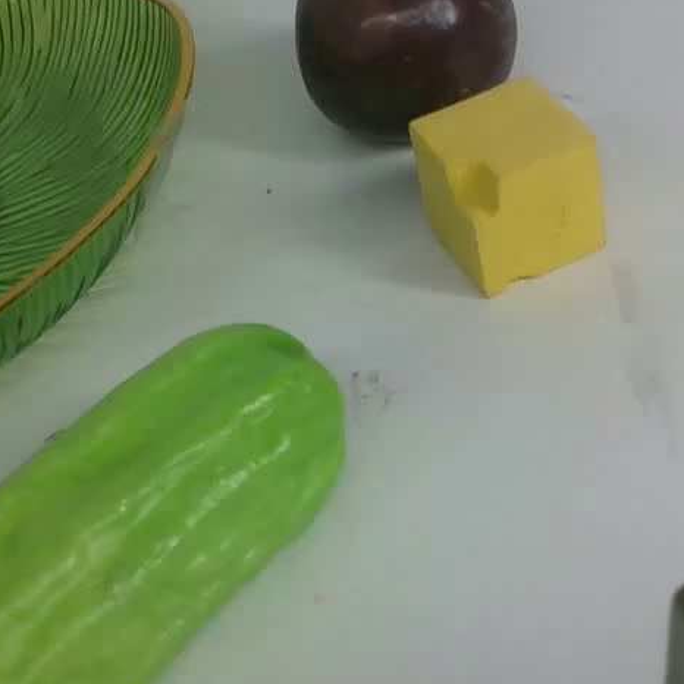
A time-of-flight sensor at the camera times light round trips. Which gives the shorter round trip: the light green oblong toy gourd or the round dark purple toy mangosteen? the light green oblong toy gourd
Suppose the light green oblong toy gourd gets flicked horizontally so it leaves the picture as soon as possible. Does it go right or left? left
If you rotated this photo by 180 degrees, would the round dark purple toy mangosteen be the lower of the two, compared with the yellow foam cube at (513,187)? yes
Wiping the photo from its left edge toward its right edge, which gets reached sooner, the round dark purple toy mangosteen or the light green oblong toy gourd? the light green oblong toy gourd
Does the round dark purple toy mangosteen miss out on being the more distant of it and the light green oblong toy gourd from the lens? no
